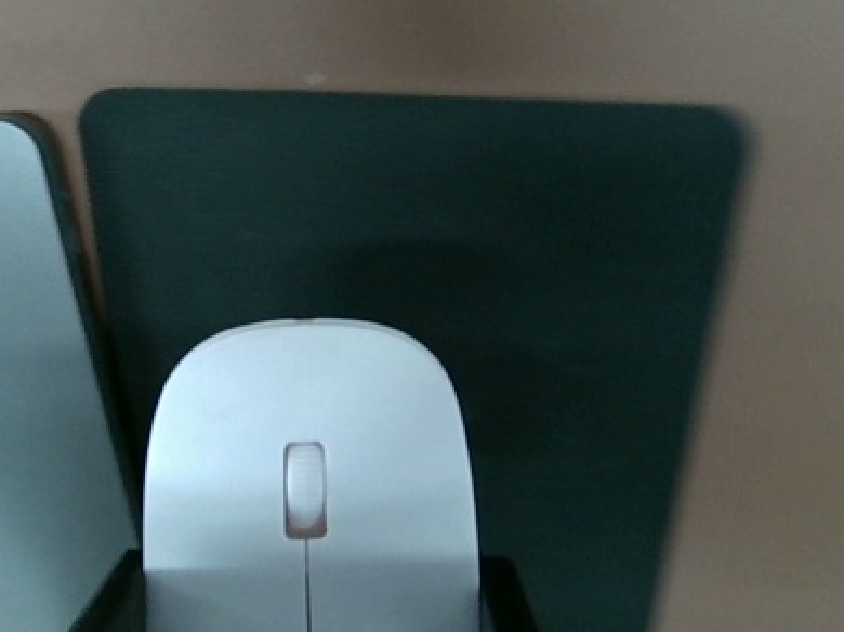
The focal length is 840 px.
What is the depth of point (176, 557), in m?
0.143
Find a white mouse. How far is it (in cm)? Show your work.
Location: (314, 626)
Opposite edges: (143, 557), (477, 552)
Size in the image = sqrt((477 - 143)**2 + (557 - 552)**2) = 334 px
Actual size ~ 5.7 cm
Distance from the camera = focal length * actual size / size in the image = 840 * 5.7 / 334 = 14.3 cm
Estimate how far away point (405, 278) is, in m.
0.219
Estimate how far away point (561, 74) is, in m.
0.195
